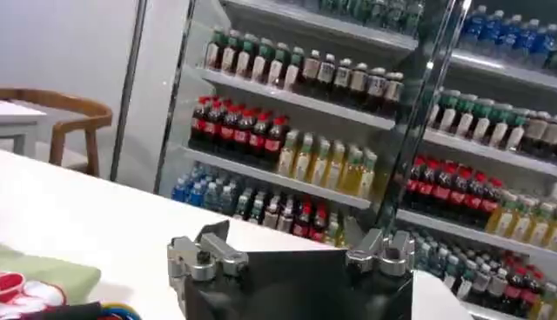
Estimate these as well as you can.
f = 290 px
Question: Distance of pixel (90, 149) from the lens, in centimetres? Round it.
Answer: Looks like 142 cm.

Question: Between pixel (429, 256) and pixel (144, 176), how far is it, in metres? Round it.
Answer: That's roughly 1.79 m.

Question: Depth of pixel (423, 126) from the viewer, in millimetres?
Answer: Around 1101 mm.

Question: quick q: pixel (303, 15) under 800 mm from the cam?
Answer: no

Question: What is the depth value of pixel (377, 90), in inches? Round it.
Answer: Estimated at 48 in.

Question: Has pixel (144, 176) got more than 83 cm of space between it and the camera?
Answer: yes

